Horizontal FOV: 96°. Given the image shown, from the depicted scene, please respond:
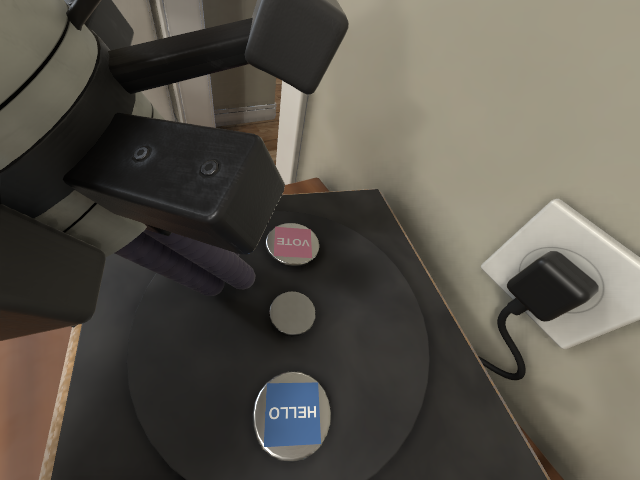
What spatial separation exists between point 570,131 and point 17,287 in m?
0.266

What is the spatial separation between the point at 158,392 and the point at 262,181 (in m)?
0.155

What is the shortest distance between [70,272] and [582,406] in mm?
335

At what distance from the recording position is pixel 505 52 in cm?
19.9

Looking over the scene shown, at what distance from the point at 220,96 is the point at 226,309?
5.623 ft

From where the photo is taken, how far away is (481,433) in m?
0.184

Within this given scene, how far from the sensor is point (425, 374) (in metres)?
0.191

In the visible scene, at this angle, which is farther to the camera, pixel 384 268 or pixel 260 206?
pixel 384 268

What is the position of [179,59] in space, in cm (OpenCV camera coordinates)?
(-3.9, -4.9, 7.9)

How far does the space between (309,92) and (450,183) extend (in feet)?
0.702

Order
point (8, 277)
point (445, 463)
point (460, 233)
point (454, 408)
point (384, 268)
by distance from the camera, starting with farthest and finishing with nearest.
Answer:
1. point (460, 233)
2. point (384, 268)
3. point (454, 408)
4. point (445, 463)
5. point (8, 277)

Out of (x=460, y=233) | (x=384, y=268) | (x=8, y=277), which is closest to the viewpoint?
(x=8, y=277)

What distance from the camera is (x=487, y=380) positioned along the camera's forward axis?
8.13 inches

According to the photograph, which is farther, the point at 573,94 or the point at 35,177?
the point at 573,94

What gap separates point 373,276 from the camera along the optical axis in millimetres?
233

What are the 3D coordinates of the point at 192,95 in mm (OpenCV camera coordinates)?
(-559, -633, 1263)

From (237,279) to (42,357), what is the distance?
19.7 cm

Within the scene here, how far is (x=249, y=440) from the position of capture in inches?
5.99

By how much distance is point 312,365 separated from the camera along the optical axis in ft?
0.596

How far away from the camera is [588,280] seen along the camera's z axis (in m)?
0.183

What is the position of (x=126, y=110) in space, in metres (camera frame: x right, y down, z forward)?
(-0.053, -0.036, 0.079)

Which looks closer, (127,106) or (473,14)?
(127,106)

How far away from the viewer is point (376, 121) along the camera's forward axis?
32.2 cm
